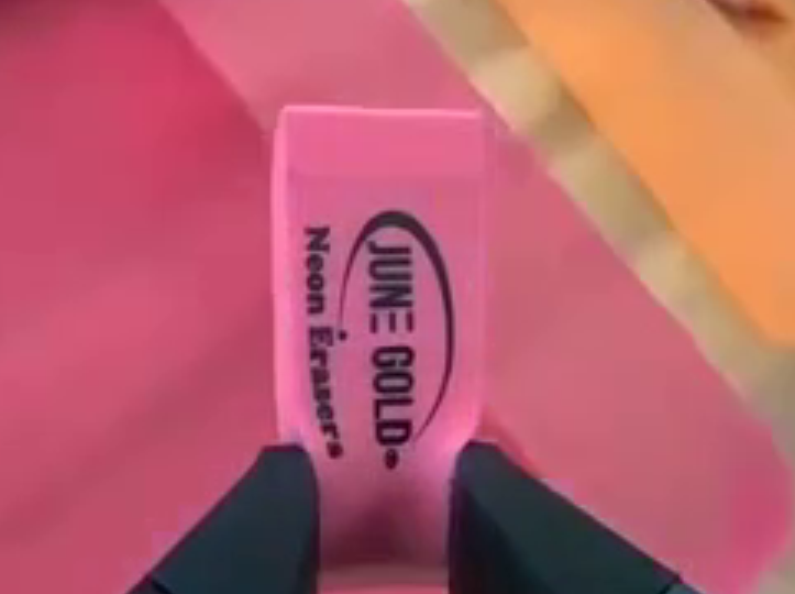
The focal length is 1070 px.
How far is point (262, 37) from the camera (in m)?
0.329
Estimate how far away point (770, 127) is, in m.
0.350
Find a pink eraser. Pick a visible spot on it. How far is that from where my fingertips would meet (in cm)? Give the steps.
Where the fingertips would meet: pixel (390, 504), depth ≈ 11.0 cm
Pink eraser: pixel (384, 173), depth ≈ 10.3 cm
Ahead = object depth − fingertip depth = 10.3 − 11.0 = -0.7 cm
Right of the fingertips ≈ -0.1 cm
Down from the fingertips ≈ -3.3 cm
Distance = √(ahead² + right² + down²) = √((-0.7)² + (-0.1)² + (-3.3)²) = 3.4 cm
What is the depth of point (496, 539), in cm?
8.3
